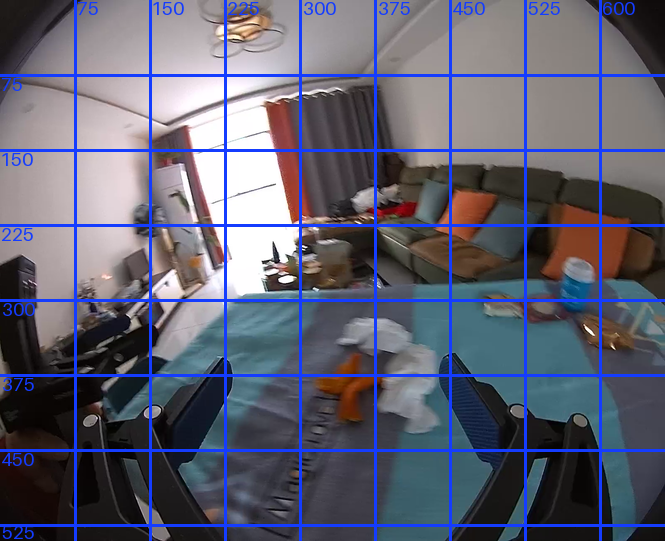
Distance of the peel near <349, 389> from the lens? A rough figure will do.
It's roughly 10 inches from the lens.

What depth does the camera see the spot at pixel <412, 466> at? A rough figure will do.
I'd say 7 inches.

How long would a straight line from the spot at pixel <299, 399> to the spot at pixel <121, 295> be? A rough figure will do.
approx 98 inches

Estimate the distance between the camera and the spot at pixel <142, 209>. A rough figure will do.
Approximately 95 inches.

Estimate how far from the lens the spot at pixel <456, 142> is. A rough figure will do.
Maybe 80 inches.

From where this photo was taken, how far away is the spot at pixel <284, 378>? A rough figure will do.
About 12 inches from the camera.

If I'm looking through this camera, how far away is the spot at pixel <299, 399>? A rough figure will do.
That's 11 inches.

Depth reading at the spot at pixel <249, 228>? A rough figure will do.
154 inches from the camera.

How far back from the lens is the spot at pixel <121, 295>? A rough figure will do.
The depth is 71 inches.

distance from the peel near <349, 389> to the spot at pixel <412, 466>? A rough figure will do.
Approximately 4 inches.

